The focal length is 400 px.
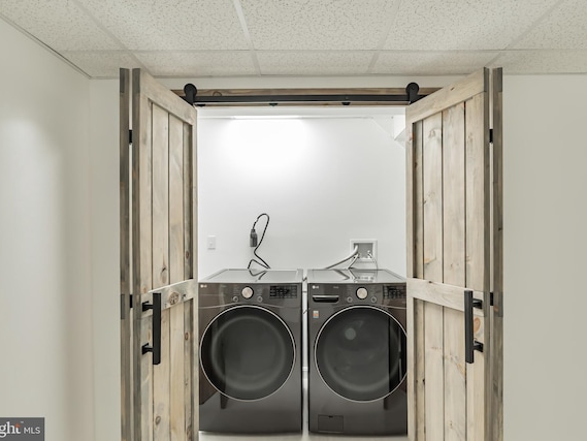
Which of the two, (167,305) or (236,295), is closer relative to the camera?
(167,305)

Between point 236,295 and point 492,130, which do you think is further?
point 236,295

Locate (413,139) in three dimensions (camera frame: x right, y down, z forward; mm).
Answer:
(643, -431, 2141)

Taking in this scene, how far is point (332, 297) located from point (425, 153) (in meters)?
1.02

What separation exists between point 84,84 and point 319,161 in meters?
1.86

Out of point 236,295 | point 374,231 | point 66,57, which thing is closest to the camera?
point 66,57

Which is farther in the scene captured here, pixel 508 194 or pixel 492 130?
pixel 508 194

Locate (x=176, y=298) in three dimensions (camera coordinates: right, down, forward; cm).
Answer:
(-55, 37, 190)

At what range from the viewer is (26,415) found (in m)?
1.62

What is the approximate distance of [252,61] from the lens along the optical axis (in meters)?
1.99

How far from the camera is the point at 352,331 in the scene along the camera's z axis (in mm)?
2437

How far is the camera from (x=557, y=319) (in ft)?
6.74

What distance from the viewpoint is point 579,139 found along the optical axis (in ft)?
6.76

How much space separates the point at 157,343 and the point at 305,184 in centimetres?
210

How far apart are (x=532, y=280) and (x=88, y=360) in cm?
234

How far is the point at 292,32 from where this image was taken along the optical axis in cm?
166

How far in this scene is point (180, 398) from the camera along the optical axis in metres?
2.01

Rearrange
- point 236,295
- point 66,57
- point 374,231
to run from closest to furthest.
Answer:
point 66,57, point 236,295, point 374,231

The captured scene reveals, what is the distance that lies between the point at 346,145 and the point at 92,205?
2050 mm

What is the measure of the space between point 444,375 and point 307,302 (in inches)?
35.3

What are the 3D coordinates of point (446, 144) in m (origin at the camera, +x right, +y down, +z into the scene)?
(0.71, -0.36, 1.86)

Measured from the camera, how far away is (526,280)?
6.77 feet

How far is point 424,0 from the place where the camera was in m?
1.42
